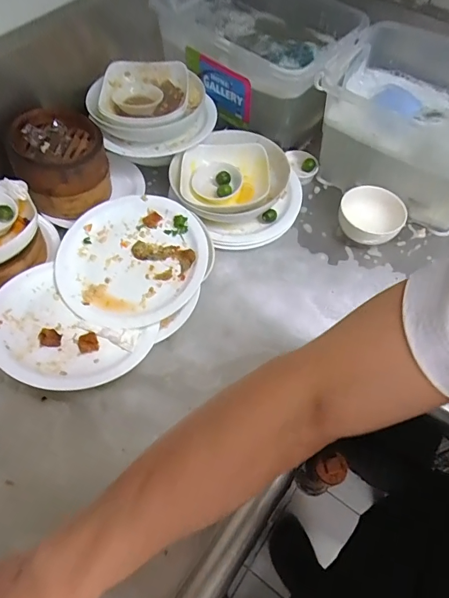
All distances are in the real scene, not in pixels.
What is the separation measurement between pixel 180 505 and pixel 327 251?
0.531 m

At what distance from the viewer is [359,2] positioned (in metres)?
0.837

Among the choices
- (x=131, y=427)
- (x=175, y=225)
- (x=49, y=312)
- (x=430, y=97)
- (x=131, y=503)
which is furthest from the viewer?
(x=430, y=97)

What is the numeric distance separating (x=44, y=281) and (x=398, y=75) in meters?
0.749

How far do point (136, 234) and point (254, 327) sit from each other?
0.246 m

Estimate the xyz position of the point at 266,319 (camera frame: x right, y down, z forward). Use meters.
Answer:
(0.065, 0.031, 0.647)

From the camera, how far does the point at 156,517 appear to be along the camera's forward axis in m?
0.301

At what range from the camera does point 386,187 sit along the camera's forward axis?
2.406 feet

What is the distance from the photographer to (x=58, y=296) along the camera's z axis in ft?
2.052

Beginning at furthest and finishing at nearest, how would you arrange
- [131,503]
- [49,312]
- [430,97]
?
[430,97] → [49,312] → [131,503]

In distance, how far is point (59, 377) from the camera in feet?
1.773

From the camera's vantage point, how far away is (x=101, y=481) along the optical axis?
0.502 m

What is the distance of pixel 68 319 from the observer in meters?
0.604

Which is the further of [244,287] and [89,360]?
[244,287]

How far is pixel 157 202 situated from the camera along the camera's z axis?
2.260ft

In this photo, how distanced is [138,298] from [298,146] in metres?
0.482

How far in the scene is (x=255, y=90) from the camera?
0.749 meters

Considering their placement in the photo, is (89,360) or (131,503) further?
(89,360)

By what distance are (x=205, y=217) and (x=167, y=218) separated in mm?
66

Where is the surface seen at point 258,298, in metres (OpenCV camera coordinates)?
(0.054, -0.001, 0.669)

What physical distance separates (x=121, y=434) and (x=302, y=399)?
1.118 feet

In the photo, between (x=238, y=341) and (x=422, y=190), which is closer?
(x=238, y=341)

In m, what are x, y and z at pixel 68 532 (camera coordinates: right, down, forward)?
(-0.111, 0.165, 0.294)
